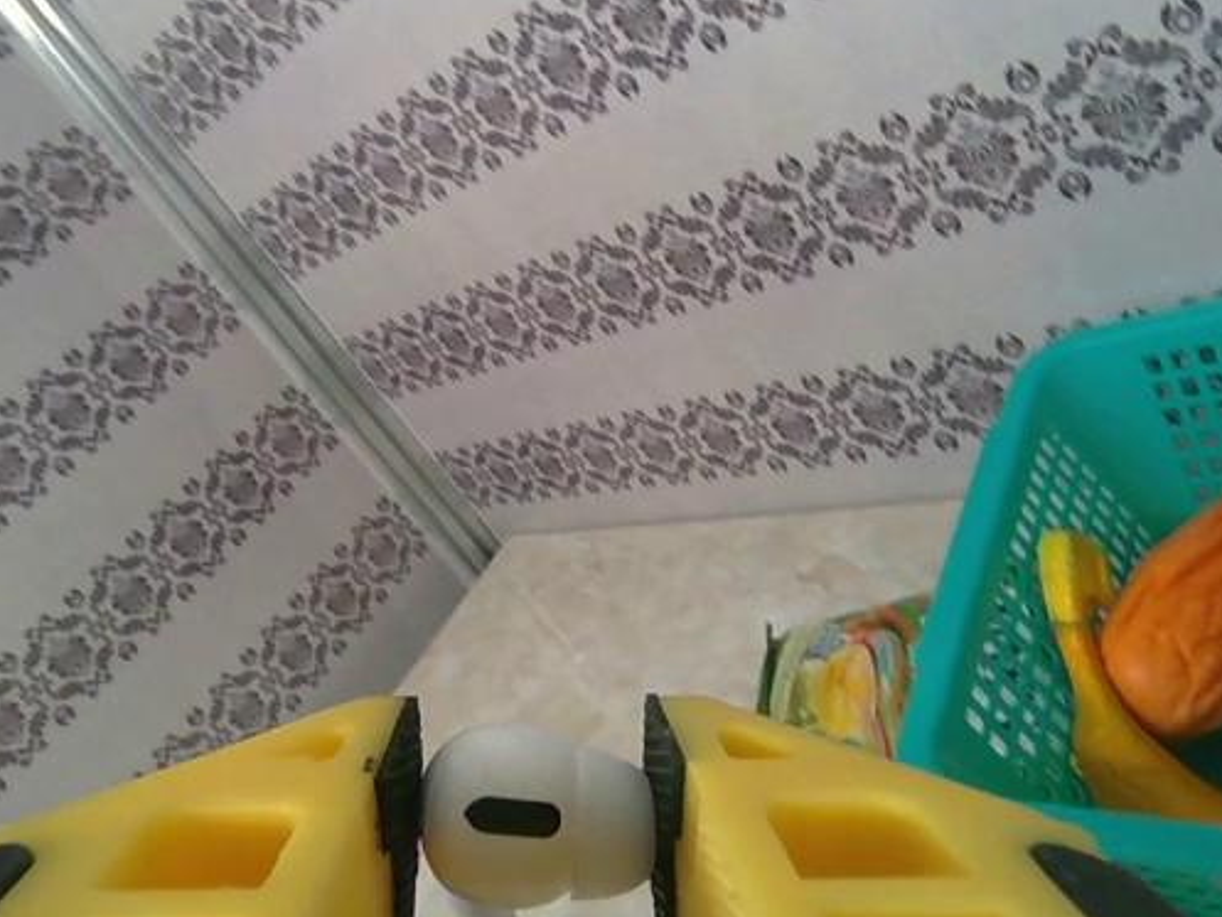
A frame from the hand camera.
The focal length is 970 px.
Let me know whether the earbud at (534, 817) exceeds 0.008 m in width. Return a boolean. true
